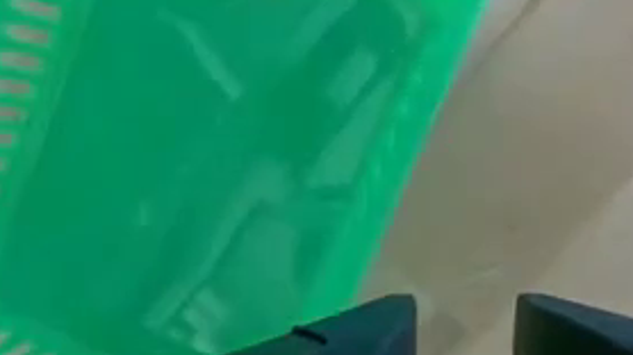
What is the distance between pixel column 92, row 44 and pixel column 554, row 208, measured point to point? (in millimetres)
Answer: 130 millimetres
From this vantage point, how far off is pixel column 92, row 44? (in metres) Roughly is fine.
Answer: 0.21 metres
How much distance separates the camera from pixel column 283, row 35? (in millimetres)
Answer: 195 millimetres
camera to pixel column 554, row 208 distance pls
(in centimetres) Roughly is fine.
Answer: 19 centimetres
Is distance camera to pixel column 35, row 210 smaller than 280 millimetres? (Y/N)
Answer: Y
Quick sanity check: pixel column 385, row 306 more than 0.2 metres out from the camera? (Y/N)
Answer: N
